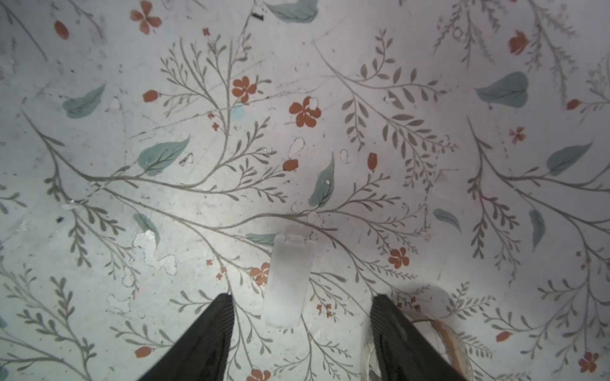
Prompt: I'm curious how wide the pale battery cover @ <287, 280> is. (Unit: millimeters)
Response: About 27 mm.

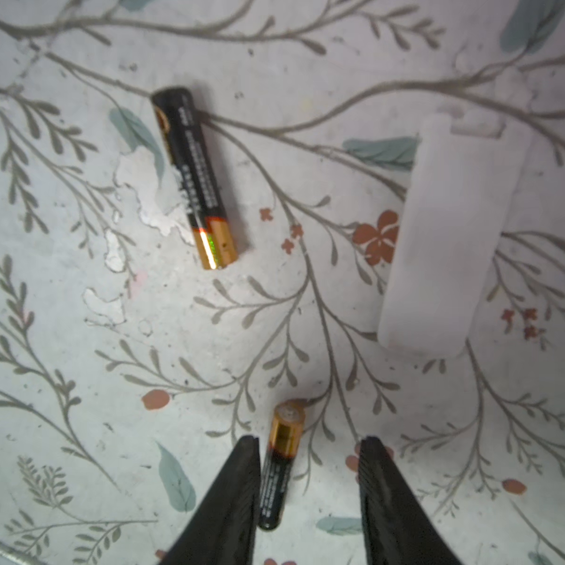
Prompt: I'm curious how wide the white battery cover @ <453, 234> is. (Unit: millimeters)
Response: About 29 mm.

